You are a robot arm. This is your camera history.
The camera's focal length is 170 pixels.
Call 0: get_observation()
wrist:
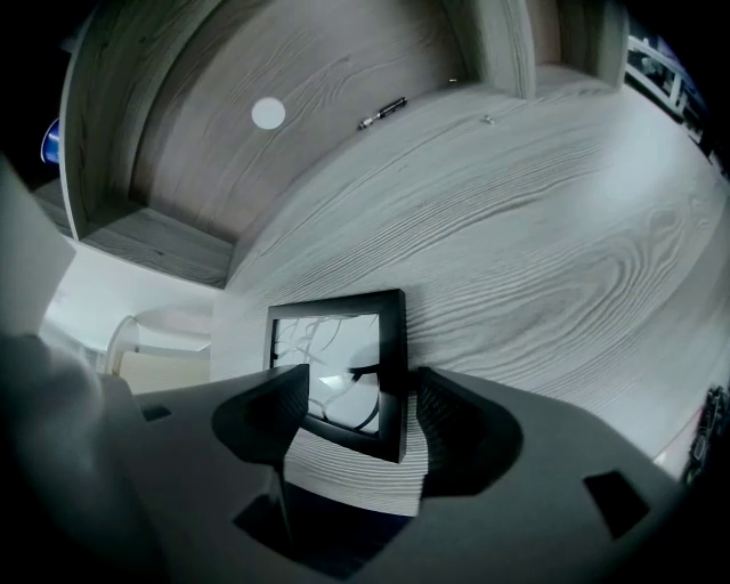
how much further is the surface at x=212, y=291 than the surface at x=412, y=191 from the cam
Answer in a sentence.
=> The surface at x=212, y=291 sits 217 mm further back.
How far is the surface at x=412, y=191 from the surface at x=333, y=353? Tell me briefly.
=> Estimated: 161 mm.
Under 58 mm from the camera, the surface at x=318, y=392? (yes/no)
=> no
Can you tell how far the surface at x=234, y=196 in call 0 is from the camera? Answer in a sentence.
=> The depth is 283 mm.
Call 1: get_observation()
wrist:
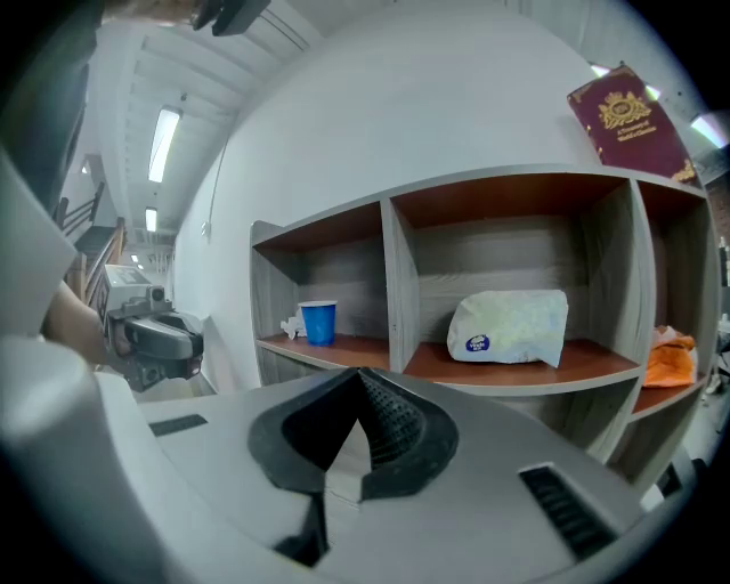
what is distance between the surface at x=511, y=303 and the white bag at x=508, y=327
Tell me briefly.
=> Approximately 31 mm.
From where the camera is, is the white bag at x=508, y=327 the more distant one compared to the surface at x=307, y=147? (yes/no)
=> no
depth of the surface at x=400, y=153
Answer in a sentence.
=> That's 314 mm.
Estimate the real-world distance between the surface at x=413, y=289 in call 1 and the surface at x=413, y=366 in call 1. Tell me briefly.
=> Roughly 115 mm in a straight line.
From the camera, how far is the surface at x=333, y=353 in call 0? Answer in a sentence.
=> The camera is 138 mm from the surface at x=333, y=353 in call 0.
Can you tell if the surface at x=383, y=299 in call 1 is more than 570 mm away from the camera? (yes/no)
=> no
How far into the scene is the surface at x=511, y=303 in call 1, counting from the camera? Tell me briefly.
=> Approximately 162 mm.
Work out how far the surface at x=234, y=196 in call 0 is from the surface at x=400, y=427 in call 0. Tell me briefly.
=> ~445 mm
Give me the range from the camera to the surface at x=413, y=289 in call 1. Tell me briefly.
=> About 262 mm from the camera.
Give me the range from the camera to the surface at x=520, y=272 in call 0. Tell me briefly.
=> Looks like 86 mm.
